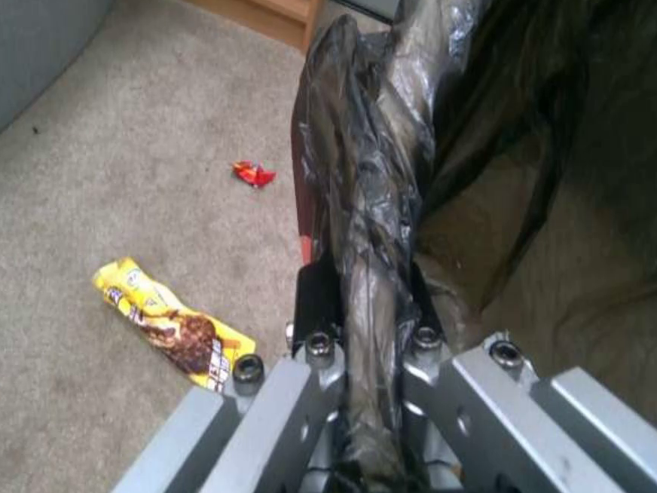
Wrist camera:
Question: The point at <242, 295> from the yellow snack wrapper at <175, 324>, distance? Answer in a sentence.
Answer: As the crow flies, the point at <242, 295> to the yellow snack wrapper at <175, 324> is 9.7 cm.

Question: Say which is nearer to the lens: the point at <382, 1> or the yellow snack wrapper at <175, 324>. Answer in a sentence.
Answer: In the comparison between the point at <382, 1> and the yellow snack wrapper at <175, 324>, the closer to the camera is the yellow snack wrapper at <175, 324>.

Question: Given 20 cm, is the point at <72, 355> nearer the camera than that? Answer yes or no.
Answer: no

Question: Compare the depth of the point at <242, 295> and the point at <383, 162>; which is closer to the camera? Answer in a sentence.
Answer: The nearer to the camera, of the point at <242, 295> and the point at <383, 162>, is the point at <383, 162>.

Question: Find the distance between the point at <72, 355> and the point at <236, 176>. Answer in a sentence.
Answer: The vector from the point at <72, 355> to the point at <236, 176> has a length of 31.8 cm.

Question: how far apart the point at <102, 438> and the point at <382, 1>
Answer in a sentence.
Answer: A straight line from the point at <102, 438> to the point at <382, 1> would be 114.6 cm long.

